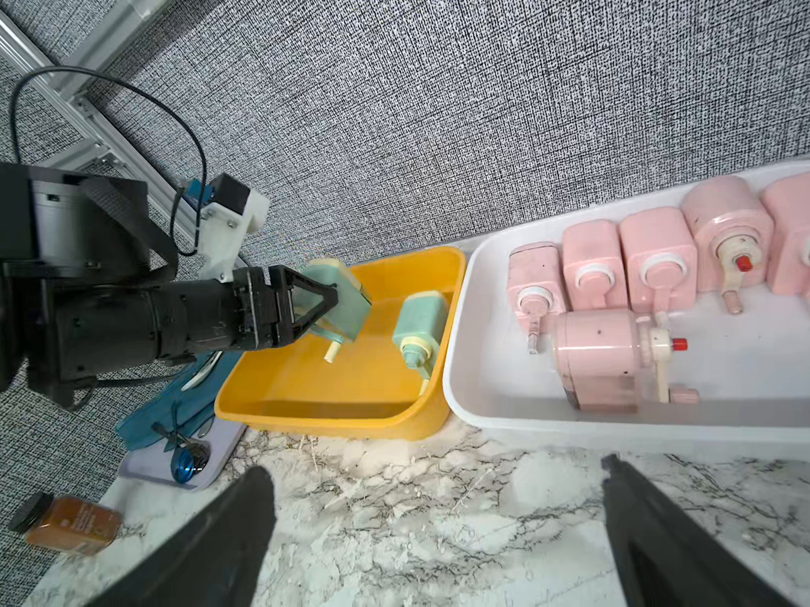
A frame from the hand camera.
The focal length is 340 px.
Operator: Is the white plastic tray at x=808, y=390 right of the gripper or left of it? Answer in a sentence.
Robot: That's right.
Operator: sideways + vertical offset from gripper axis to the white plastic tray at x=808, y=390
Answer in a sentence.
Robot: In gripper coordinates, pointing the fingers straight at the white plastic tray at x=808, y=390 calls for a shift of 28 centimetres right and 9 centimetres down.
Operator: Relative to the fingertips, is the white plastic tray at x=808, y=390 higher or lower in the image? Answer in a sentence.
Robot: In the image, the white plastic tray at x=808, y=390 appears higher than the fingertips.
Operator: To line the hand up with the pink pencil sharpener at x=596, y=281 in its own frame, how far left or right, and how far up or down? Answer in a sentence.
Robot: To center the pink pencil sharpener at x=596, y=281 on the tool axis, the gripper moves 15 centimetres right and 5 centimetres down.
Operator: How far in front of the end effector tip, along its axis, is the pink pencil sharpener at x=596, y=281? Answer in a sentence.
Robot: That'd be 24 centimetres.
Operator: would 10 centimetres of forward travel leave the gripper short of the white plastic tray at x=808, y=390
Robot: yes
